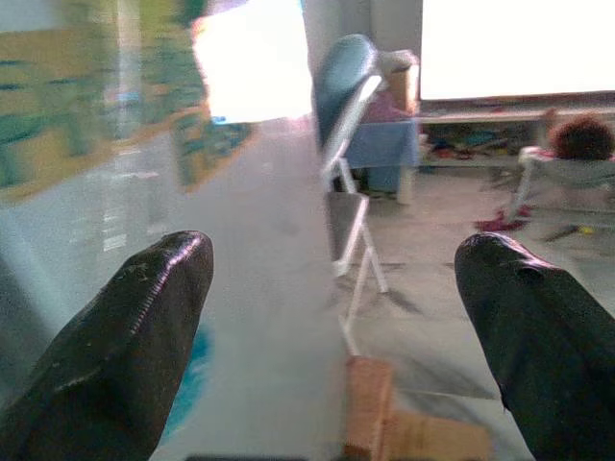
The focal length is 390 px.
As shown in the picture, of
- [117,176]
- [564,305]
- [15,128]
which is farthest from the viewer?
[117,176]

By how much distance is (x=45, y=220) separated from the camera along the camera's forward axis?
15.0 cm

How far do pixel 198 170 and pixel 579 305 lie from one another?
0.735 ft

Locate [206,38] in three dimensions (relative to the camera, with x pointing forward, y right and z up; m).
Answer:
(0.257, -0.069, 0.126)

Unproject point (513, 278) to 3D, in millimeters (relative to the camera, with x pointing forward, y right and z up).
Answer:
(75, 39, -9)

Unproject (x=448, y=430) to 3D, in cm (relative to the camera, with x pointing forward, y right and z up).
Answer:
(86.4, 30.6, -44.6)

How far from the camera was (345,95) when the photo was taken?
31.85 inches

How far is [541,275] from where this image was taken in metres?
0.07

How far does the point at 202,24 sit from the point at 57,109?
0.14 m

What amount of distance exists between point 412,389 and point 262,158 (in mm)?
818

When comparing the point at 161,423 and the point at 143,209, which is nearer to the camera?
the point at 161,423

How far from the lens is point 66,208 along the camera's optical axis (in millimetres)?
158

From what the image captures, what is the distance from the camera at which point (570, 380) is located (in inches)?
2.44

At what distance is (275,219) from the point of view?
1.281 feet

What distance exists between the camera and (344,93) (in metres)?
0.81

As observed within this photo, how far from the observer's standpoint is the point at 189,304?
8.5 centimetres

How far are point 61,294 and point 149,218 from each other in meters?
0.06

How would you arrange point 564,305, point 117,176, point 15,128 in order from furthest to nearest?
point 117,176 > point 15,128 > point 564,305

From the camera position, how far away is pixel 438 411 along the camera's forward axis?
91.3 cm

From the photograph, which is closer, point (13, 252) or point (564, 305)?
point (564, 305)

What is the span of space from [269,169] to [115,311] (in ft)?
1.06

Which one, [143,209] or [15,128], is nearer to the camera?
[15,128]

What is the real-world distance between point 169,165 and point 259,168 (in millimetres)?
137
